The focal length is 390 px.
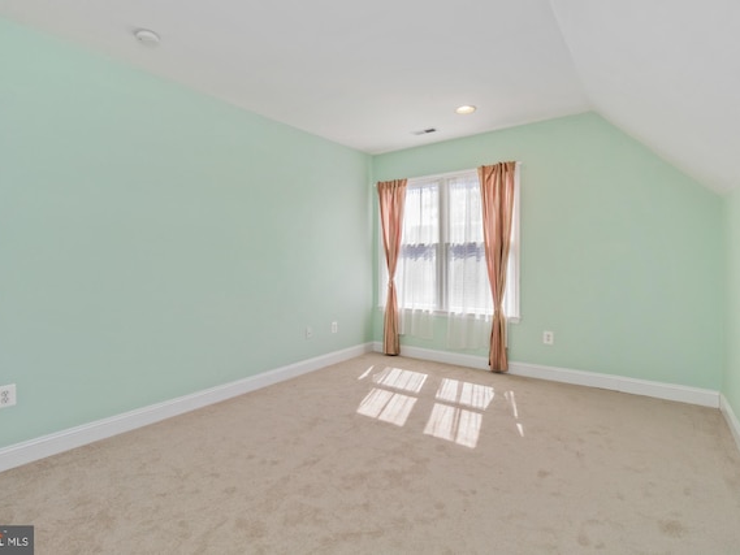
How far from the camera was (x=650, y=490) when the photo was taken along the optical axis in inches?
79.5

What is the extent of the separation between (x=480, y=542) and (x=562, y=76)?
10.0ft

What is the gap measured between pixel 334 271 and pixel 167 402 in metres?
2.22

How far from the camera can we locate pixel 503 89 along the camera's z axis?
3136 mm

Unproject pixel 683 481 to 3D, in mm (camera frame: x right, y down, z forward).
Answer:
(1660, 1083, 2105)

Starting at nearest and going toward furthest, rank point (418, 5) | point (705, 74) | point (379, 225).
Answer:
point (705, 74)
point (418, 5)
point (379, 225)

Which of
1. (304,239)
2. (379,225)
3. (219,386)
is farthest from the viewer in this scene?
(379,225)

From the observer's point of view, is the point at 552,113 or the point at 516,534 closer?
the point at 516,534

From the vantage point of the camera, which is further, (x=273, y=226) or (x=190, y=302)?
(x=273, y=226)

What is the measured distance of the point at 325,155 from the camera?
4.39 m

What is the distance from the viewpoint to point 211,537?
5.37ft

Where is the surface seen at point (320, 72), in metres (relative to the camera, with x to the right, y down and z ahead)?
(-0.36, -1.50, 2.83)

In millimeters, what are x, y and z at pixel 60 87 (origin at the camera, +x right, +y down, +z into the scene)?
(-1947, -1194, 2391)

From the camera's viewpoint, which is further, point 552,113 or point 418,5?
point 552,113

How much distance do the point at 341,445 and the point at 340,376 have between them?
4.90ft

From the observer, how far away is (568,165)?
3748mm

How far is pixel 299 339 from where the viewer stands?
13.4 feet

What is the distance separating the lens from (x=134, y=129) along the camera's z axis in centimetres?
274

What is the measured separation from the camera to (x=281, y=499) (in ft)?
6.26

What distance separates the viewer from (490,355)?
4097mm

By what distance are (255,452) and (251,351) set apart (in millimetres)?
1325

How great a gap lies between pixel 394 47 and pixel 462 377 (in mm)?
2977

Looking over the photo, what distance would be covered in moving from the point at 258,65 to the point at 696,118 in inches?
106
